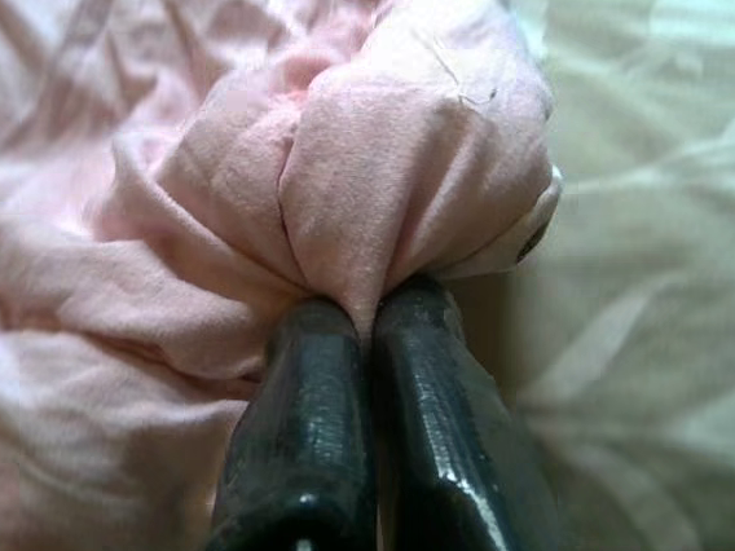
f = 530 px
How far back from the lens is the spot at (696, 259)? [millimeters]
Approximately 144 mm.
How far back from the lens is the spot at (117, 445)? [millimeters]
Approximately 90 mm.
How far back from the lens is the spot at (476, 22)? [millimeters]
Approximately 123 mm.
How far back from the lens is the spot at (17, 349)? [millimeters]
Approximately 101 mm.
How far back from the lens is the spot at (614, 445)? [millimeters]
Approximately 133 mm.
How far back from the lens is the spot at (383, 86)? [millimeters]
Approximately 89 mm.
